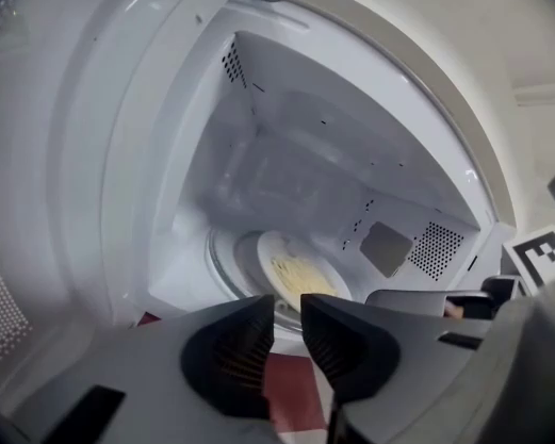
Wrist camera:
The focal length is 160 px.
Operator: Distance, point (x=279, y=341) to point (x=270, y=101), in millimeters? Just the number.
Robot: 231
Operator: Distance, point (x=196, y=186) to point (x=342, y=227), in millimeters? Just the number.
Robot: 319
Operator: Distance, point (x=287, y=339) to point (x=358, y=203), in millimeters? Just the number.
Robot: 325
